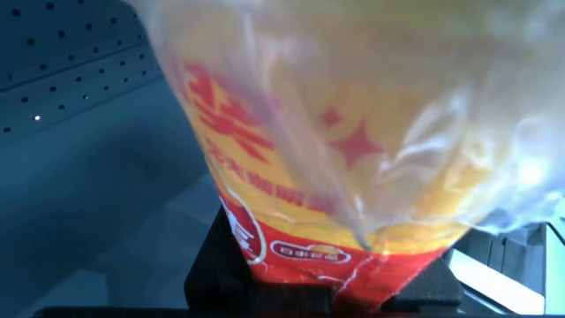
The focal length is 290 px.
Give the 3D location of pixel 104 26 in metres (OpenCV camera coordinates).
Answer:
(-0.174, -0.136, 0.284)

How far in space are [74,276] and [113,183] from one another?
0.292 ft

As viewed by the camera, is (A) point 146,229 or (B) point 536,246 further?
(B) point 536,246

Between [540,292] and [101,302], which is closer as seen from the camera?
[101,302]

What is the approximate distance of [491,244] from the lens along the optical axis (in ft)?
1.401

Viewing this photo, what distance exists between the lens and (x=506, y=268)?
403 mm

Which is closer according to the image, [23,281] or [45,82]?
[23,281]

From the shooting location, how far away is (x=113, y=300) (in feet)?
0.739

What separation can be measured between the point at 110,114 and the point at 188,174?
119 mm

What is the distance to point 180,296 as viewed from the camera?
0.784 ft

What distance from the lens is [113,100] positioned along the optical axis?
344mm

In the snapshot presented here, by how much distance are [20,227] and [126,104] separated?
0.166 meters

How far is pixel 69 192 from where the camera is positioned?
268 mm

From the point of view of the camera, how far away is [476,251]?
41.1 cm

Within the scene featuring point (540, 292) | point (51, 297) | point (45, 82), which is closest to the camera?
point (51, 297)

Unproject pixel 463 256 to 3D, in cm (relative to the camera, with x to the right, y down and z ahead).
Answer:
(24.6, 12.5, 39.9)

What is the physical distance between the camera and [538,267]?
1.372 feet

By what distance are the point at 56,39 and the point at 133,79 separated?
96 millimetres

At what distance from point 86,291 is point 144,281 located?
0.040 m

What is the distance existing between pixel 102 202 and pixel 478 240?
19.02 inches

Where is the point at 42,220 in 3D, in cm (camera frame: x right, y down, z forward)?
(-20.3, 4.7, 24.7)

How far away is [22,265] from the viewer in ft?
0.735

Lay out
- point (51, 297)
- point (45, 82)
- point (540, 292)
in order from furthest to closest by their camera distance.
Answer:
point (540, 292), point (45, 82), point (51, 297)
